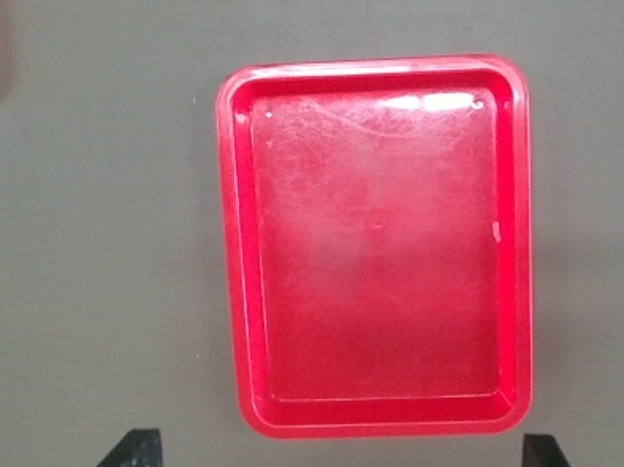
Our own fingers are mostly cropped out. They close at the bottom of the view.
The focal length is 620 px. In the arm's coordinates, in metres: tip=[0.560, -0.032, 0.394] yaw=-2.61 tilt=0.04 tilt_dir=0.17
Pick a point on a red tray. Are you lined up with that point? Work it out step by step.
Red tray: at (377, 254)
Where the gripper would land: (390, 244)
Gap right in the picture ≈ -0.012 m
Gap up in the picture ≈ -0.009 m
Picture right, in the arm's axes = (cos(yaw), sin(yaw)) = (cos(-2.61), sin(-2.61)) = (-0.862, -0.507)
Picture up, in the arm's axes = (-sin(yaw), cos(yaw)) = (0.507, -0.862)
Move = gap right × picture right + gap up × picture up = -0.012 × (-0.862, -0.507) + (-0.009) × (0.507, -0.862) = (0.006, 0.014) m
New position = tip + move = (0.560, -0.032) + (0.006, 0.014) = (0.566, -0.018) m
Length of the move = √(0.006² + 0.014²) = 0.015 m
Lined up (within 0.02 m)? 0.015 < 0.02, so yes
